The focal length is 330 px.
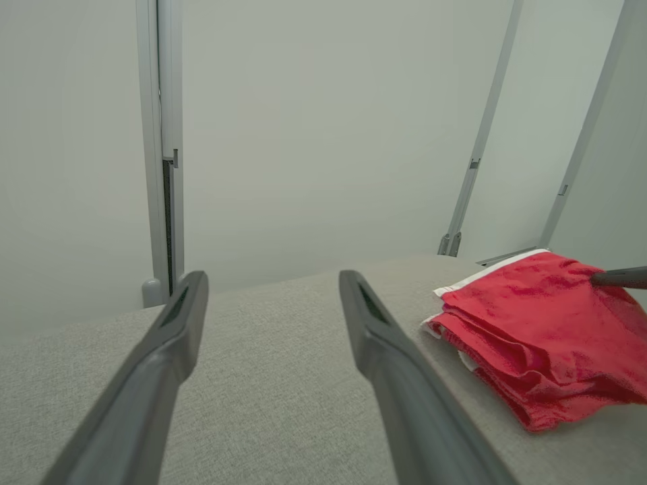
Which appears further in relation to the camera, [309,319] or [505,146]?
[505,146]

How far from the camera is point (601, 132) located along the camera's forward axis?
40.54 inches

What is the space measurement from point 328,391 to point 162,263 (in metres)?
0.52

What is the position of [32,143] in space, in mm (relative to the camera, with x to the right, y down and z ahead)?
(-448, -155, 454)

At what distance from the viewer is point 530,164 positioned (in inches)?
50.60

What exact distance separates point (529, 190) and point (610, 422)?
4.238ft

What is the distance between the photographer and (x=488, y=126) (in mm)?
1170

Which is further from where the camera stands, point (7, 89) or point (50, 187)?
point (50, 187)

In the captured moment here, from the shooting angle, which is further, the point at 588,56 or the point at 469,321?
the point at 588,56

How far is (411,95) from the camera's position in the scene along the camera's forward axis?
0.91 metres

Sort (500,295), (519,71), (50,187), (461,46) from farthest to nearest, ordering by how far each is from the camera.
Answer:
(519,71) > (461,46) > (50,187) > (500,295)

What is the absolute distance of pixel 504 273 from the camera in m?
0.36

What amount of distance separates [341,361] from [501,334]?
0.450 ft

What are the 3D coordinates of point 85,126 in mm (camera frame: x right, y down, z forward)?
(-383, -190, 491)

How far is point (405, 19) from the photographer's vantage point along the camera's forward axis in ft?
2.67

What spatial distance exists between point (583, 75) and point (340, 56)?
0.80 meters

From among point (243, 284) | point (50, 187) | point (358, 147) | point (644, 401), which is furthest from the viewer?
point (358, 147)

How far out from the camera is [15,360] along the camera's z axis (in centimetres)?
24.6

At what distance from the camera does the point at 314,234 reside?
873 mm

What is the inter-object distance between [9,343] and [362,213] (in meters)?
0.81

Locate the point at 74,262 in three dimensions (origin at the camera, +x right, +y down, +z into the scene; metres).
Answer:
(-0.450, 0.035, 0.541)

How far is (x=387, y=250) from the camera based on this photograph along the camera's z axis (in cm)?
108.2

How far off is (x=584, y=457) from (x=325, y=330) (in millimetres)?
220
